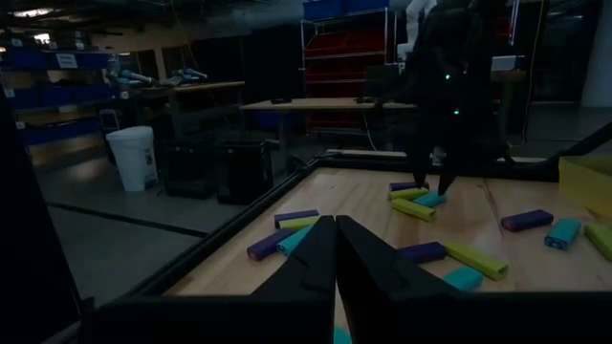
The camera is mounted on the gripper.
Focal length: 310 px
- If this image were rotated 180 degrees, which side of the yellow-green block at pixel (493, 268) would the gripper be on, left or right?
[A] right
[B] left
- [A]
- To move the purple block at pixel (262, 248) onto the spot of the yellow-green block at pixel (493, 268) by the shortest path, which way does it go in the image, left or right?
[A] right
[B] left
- [A]
